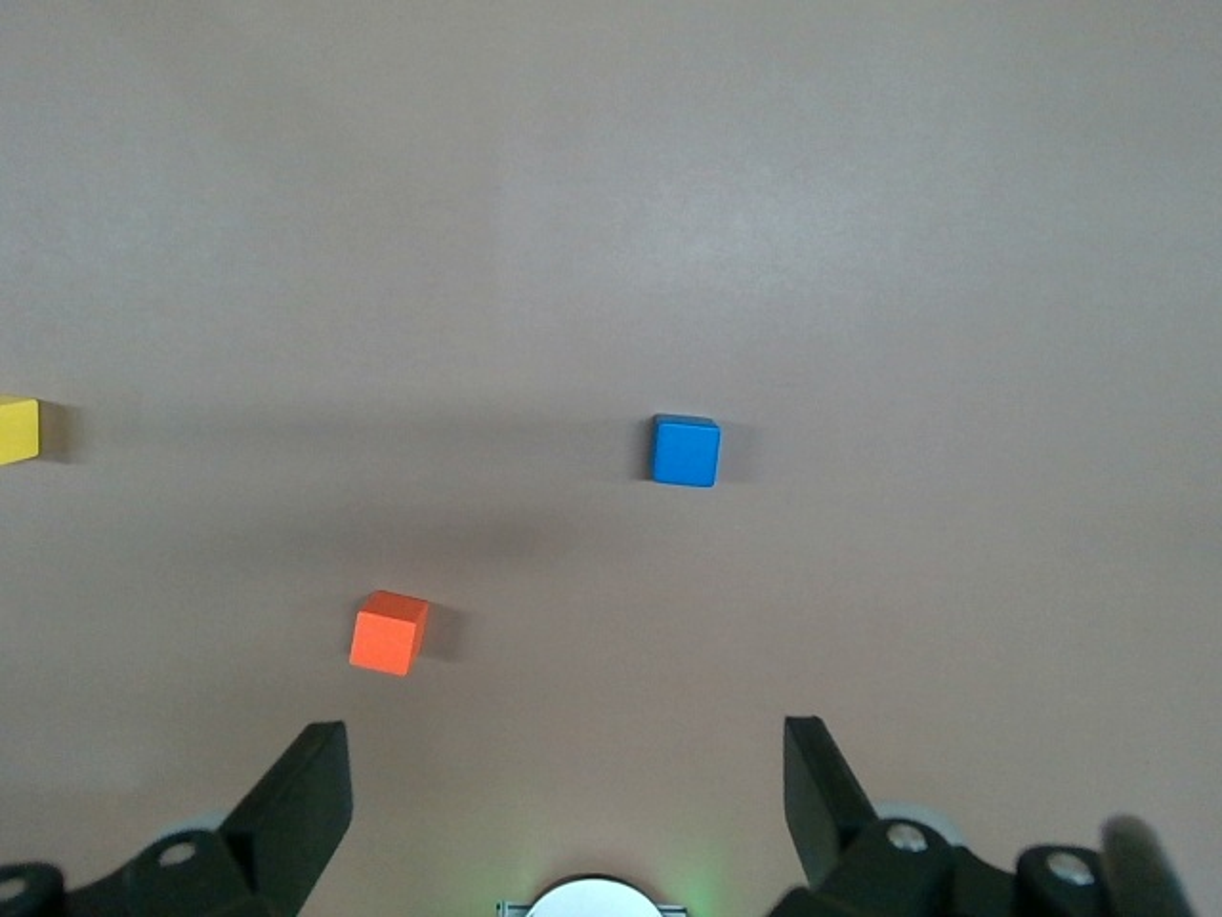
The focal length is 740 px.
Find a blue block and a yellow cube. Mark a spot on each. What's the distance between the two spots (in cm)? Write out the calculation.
Blue block: pixel (684, 444), depth ≈ 58.5 cm
Yellow cube: pixel (20, 411), depth ≈ 60.1 cm
Gap in the image plane ≈ 54.4 cm
Depth gap = 60.1 - 58.5 = 1.6 cm
Distance = sqrt(gap in the image plane^2 + depth gap^2) = sqrt(54.4^2 + 1.6^2) = 54.4 cm
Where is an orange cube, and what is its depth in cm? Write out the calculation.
Pixel: (388, 639)
Edge pixels: (380, 671), (397, 595)
Span in the image = sqrt((397 - 380)^2 + (671 - 595)^2) = 78 px
Actual span ≈ 6.6 cm
Distance = focal length * actual span / span in the image = 740 * 6.6 / 78 = 62.6 cm
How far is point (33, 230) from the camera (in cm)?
59.5
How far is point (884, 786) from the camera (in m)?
0.704
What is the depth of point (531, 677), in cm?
67.9
